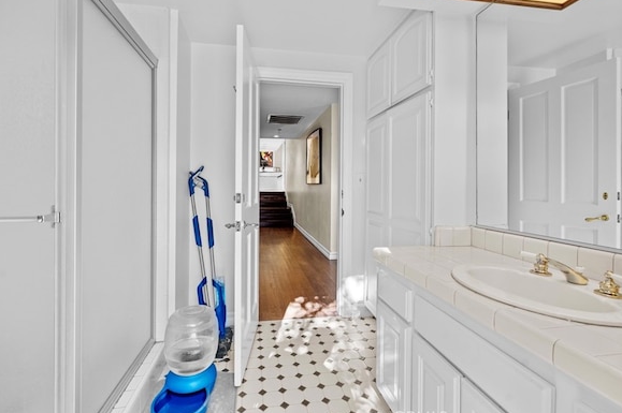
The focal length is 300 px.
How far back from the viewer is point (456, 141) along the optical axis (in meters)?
1.61

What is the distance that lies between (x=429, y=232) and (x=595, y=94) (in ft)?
2.79

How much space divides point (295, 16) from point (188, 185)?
54.5 inches

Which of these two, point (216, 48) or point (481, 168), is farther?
point (216, 48)

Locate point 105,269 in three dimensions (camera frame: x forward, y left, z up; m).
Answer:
(1.31, 0.92, -0.28)

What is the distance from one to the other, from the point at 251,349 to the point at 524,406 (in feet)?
5.55

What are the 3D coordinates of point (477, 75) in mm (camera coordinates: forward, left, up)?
(1566, -852, 675)

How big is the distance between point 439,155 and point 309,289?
6.93ft

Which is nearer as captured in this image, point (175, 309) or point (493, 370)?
point (493, 370)

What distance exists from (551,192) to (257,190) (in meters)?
1.65

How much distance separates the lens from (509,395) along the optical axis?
29.8 inches

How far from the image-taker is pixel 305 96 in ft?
12.6

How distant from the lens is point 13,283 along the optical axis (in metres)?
1.01

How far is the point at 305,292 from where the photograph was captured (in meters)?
3.13

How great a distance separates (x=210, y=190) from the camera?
2.33 m

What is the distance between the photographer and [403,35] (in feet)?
6.24

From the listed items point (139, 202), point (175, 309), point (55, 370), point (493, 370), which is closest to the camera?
point (493, 370)

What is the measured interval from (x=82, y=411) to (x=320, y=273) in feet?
9.56

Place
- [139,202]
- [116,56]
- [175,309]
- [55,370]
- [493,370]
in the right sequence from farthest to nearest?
[175,309]
[139,202]
[116,56]
[55,370]
[493,370]

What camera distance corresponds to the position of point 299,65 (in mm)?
2410

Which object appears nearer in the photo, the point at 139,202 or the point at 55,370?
the point at 55,370

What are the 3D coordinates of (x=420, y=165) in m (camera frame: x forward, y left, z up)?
(1.72, -0.61, 0.23)

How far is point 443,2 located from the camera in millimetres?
1477
